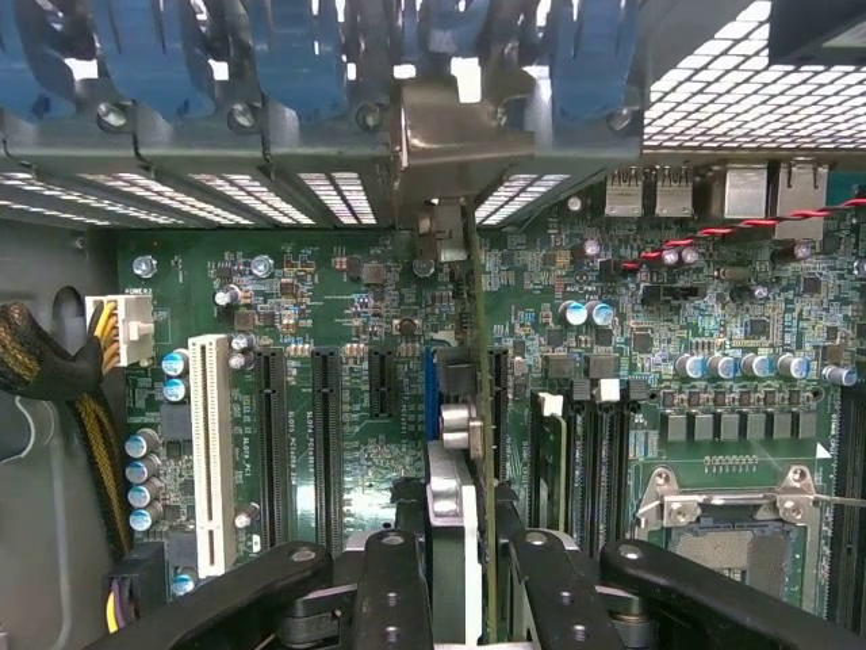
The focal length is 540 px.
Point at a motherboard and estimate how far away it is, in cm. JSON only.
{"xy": [663, 389], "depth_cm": 20.4}
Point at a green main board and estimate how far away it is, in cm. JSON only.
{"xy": [329, 308], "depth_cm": 19.6}
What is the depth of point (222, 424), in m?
0.190
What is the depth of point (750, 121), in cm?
13.7
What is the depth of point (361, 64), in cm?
8.2
